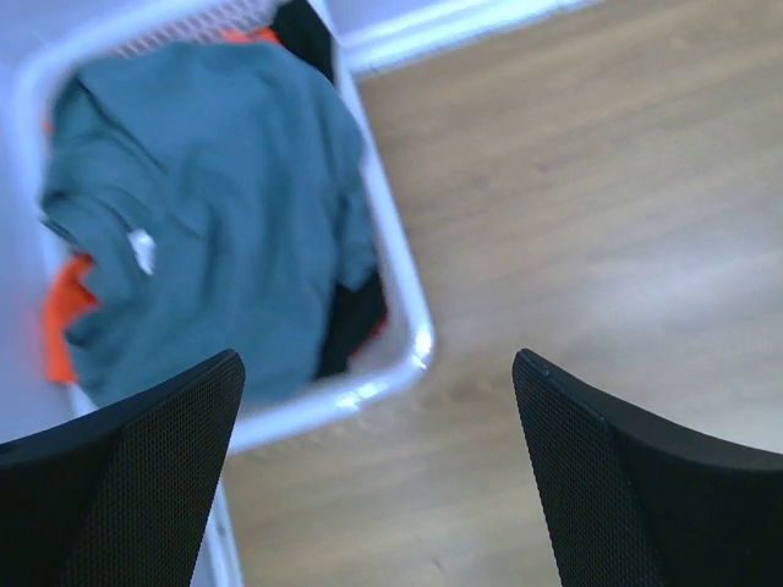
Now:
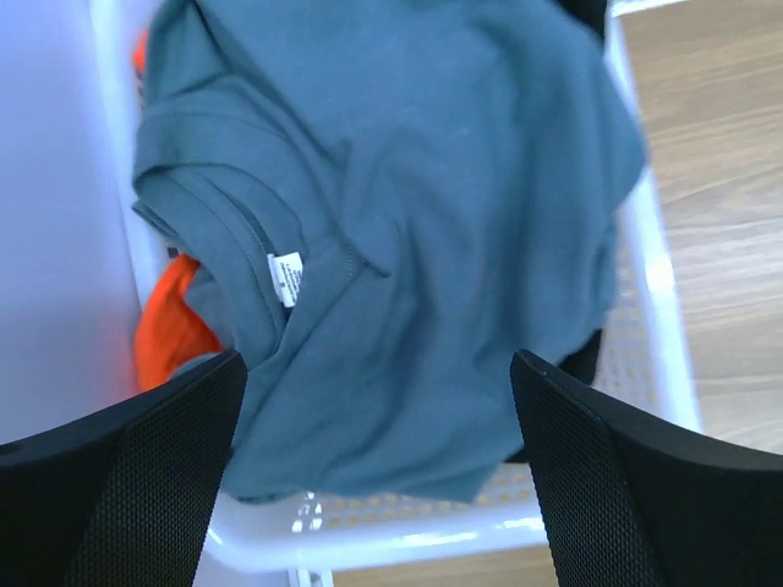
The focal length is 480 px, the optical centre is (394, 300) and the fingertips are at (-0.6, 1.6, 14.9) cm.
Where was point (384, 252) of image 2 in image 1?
[198, 222]
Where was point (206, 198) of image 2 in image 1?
[91, 210]
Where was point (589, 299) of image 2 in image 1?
[329, 233]
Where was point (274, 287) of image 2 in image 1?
[136, 261]
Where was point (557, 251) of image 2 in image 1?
[305, 204]
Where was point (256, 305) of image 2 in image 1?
[122, 272]
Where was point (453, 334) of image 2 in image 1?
[245, 268]
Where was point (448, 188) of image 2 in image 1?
[236, 175]
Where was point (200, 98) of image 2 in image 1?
[86, 145]
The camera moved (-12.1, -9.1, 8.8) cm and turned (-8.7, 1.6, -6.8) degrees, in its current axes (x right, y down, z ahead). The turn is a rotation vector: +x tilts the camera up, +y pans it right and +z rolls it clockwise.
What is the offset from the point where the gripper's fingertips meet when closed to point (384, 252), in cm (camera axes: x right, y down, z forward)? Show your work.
Same point in image 1: (198, 222)
Lens distortion: small
With the camera's turn undone = (198, 222) rotated by (8.7, -1.6, 6.8) degrees = (189, 118)
Disparity in x = 189 − 384 = -195 px
Pixels from centre = 189 − 394 = -205 px
Depth = (focal length × move right − pixels from centre × move ahead) / disparity = (480 × (-12.1) − (-205) × 8.8) / (-195) = (-5808 − (-1804)) / (-195) = -4004 / (-195) = 20.5 cm
Right of the camera = (x − centre x) × depth / focal length = (384 − 394) × 20.5 / 480 = -0.4 cm
Down from the camera = (y − centre y) × depth / focal length = (252 − 300) × 20.5 / 480 = -2.0 cm
From the fingertips = (right, down, depth) − fingertips = (-0.4, -2.0, 20.5) − (-0.6, 1.6, 14.9) = (0.2, -3.6, 5.6) cm
If I closed now, would that point be between the fingertips? no
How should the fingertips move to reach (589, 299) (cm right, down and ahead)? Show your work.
Same point in image 1: (329, 233)
Lens distortion: small
With the camera's turn undone = (329, 233) rotated by (8.7, -1.6, 6.8) degrees = (326, 148)
Disparity in x = 326 − 589 = -263 px
Pixels from centre = 326 − 394 = -68 px
Depth = (focal length × move right − pixels from centre × move ahead) / disparity = (480 × (-12.1) − (-68) × 8.8) / (-263) = (-5808 − (-598.4)) / (-263) = -5209.6 / (-263) = 19.8 cm
Right of the camera = (x − centre x) × depth / focal length = (589 − 394) × 19.8 / 480 = 8.0 cm
Down from the camera = (y − centre y) × depth / focal length = (299 − 300) × 19.8 / 480 = 0.0 cm
From the fingertips = (right, down, depth) − fingertips = (8.0, 0.0, 19.8) − (-0.6, 1.6, 14.9) = (8.6, -1.6, 4.9) cm
If I closed now, would that point be between the fingertips? no
